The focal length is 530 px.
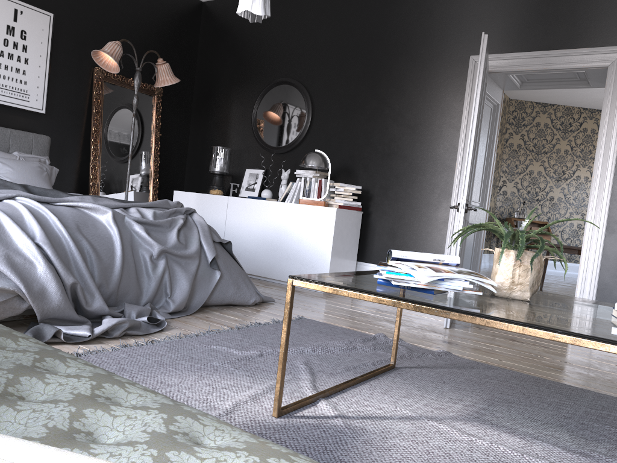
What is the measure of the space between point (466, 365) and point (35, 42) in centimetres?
526

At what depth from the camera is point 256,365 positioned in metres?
2.73

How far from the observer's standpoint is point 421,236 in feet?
18.3

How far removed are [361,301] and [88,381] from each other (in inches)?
171

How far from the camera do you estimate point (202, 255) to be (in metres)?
4.02

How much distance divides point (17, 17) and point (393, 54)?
3871 millimetres

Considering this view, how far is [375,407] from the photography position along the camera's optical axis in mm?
2317

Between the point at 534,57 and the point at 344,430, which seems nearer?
the point at 344,430

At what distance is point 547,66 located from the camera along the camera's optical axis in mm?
4912

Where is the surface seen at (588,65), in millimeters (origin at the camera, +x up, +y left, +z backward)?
(1561, -2478, -4720)

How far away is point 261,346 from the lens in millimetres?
3099

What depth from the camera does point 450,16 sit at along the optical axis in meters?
5.43

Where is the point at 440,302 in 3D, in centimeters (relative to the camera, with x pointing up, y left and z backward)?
(-20, -44, -178)

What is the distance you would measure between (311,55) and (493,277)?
4881 millimetres

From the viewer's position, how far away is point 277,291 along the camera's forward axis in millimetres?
5270

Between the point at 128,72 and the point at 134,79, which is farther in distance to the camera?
the point at 128,72

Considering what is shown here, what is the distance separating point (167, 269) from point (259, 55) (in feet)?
13.3

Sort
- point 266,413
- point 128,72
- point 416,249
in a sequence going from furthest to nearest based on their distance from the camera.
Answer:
point 128,72
point 416,249
point 266,413

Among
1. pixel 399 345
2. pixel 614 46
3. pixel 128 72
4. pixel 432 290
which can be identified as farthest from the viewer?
pixel 128 72

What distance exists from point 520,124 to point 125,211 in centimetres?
1073

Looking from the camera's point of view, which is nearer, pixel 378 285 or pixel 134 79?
pixel 378 285

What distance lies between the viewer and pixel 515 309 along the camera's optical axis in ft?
6.00

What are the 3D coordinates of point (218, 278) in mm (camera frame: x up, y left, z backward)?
(-272, 681, -4039)
